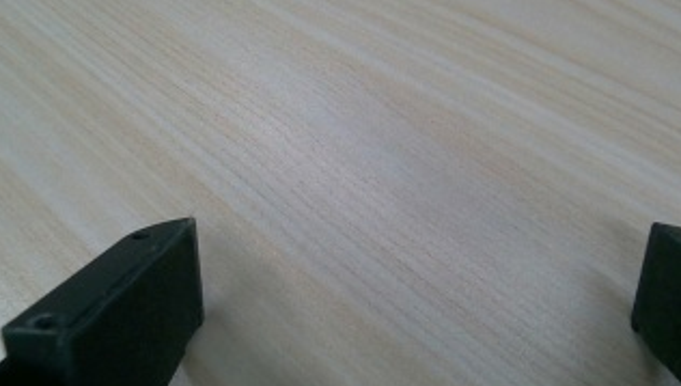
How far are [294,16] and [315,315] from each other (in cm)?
9.1

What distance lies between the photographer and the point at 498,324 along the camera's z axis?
0.317 ft

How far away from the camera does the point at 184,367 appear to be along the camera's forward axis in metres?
0.097

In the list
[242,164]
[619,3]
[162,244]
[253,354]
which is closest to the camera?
[162,244]

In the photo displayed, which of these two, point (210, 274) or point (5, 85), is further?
point (5, 85)

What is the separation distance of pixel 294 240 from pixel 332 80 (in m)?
0.048

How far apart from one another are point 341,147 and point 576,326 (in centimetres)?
6.8

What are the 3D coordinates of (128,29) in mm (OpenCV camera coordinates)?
(-63, -49, 144)

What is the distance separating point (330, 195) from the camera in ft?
0.373

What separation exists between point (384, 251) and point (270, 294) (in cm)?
2.7

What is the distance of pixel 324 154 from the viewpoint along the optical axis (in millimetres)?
119

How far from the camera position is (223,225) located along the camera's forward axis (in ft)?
0.365

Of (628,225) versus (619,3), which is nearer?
(628,225)

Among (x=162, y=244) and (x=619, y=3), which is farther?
(x=619, y=3)

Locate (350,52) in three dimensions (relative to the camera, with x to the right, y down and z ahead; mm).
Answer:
(3, -40, 135)

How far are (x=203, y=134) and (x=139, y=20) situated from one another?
0.050 m

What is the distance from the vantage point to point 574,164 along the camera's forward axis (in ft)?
0.373

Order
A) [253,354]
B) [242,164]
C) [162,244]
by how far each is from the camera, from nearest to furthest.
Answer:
[162,244] < [253,354] < [242,164]

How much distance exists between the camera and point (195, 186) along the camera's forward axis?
4.59 inches

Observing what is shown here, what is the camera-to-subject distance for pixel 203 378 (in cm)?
9.5

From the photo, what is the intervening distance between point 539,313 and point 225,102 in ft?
0.310

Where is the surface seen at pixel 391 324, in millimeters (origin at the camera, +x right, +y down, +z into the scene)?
(11, 28, 98)

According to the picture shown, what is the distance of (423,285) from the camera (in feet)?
0.334
